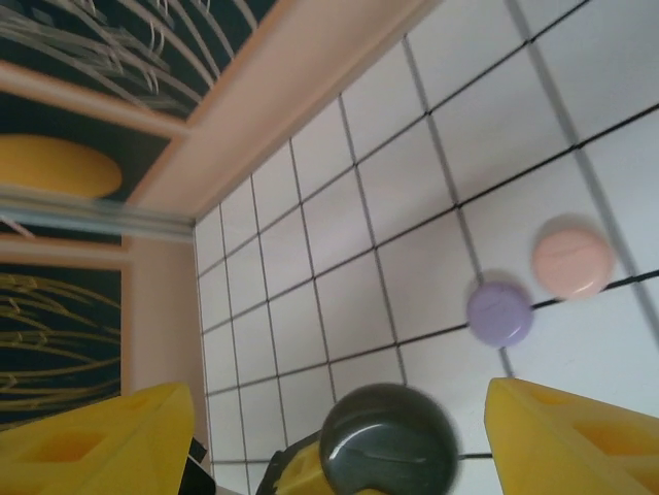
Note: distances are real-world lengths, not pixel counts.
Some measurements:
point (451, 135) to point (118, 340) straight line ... 601 millimeters
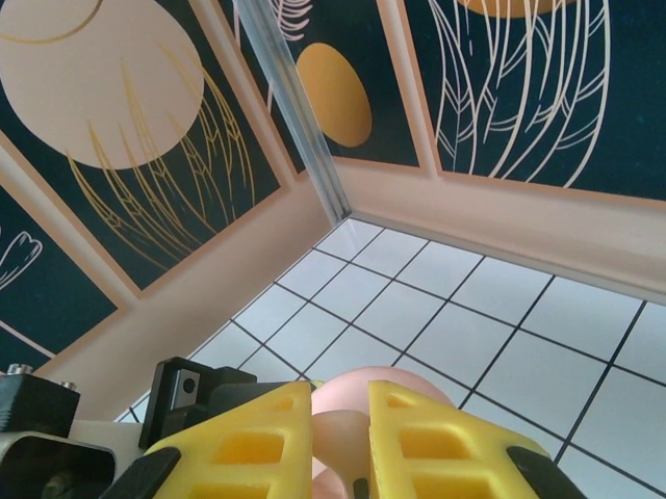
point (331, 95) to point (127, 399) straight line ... 614 millimeters
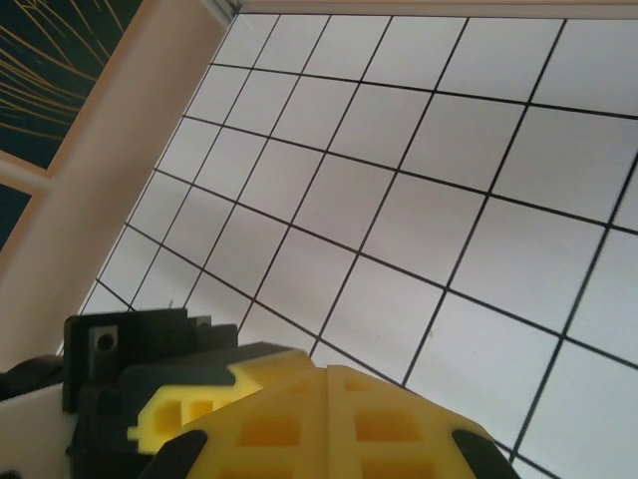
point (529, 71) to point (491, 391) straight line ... 313 millimeters
